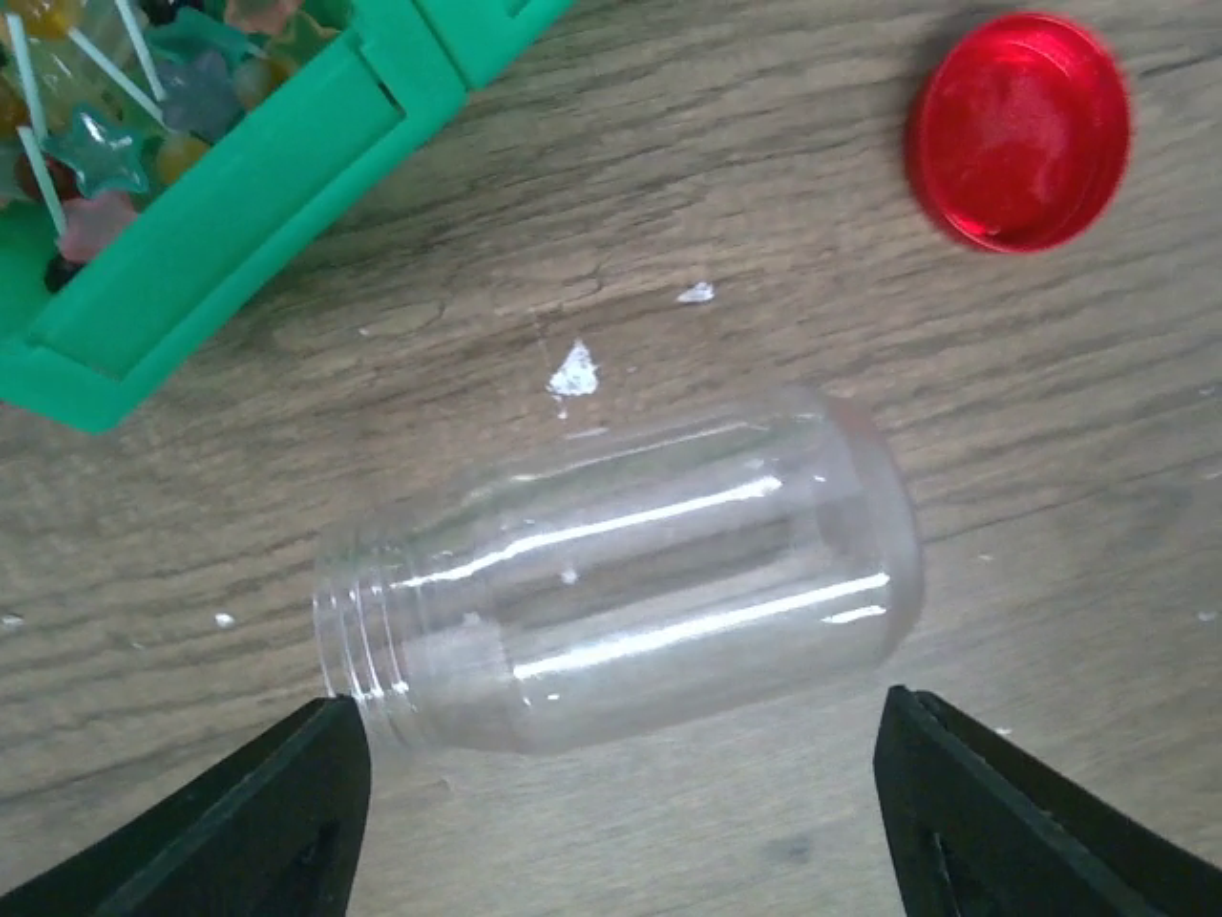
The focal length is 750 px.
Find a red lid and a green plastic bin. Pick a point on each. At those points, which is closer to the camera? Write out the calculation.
Red lid: at (1020, 119), depth ≈ 22.0 cm
Green plastic bin: at (86, 352), depth ≈ 16.3 cm
Depths: 16.3 < 22.0
Closer to the camera: green plastic bin
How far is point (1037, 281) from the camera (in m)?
0.230
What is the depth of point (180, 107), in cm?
18.2
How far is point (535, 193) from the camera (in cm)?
20.8
